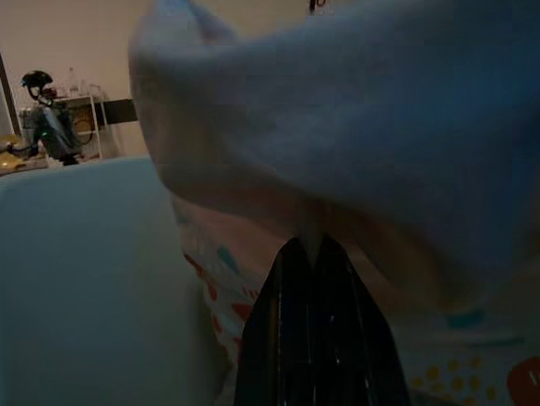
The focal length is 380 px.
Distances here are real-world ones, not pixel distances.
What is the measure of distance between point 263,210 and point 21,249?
213 mm

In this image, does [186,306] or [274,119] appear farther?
[186,306]

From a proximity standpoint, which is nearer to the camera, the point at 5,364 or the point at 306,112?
the point at 306,112

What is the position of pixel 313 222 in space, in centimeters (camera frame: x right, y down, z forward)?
(1.0, 0.4, 8.6)

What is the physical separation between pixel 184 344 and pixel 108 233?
116 millimetres

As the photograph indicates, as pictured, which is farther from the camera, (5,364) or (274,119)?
(5,364)

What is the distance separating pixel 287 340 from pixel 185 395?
289 mm

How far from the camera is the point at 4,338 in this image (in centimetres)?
21.9

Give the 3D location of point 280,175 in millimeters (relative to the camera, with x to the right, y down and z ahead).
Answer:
(2, -5, 75)

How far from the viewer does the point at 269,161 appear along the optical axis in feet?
0.241

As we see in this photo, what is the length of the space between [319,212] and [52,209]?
9.46 inches

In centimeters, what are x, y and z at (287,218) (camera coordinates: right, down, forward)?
(0.4, 0.4, 9.0)

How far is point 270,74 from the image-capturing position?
0.214ft

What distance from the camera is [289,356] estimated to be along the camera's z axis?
6.9cm

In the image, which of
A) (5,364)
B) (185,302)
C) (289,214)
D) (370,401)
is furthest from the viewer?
(185,302)

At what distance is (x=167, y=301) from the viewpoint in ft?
1.043

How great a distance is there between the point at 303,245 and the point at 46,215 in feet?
0.761

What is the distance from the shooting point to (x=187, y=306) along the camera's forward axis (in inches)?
13.13

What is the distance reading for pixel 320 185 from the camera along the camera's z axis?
0.240 feet

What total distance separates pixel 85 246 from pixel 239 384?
0.800 feet

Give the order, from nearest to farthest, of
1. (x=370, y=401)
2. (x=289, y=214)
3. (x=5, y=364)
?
(x=370, y=401), (x=289, y=214), (x=5, y=364)

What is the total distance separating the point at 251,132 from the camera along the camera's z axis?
0.235ft

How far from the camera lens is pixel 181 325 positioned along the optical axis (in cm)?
32.5
